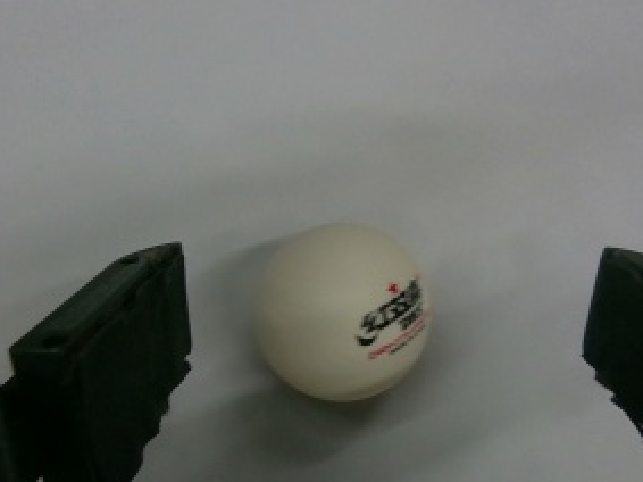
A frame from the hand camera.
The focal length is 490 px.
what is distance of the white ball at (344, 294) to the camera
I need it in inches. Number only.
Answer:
3.7
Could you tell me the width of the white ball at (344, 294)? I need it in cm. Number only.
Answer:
3.6
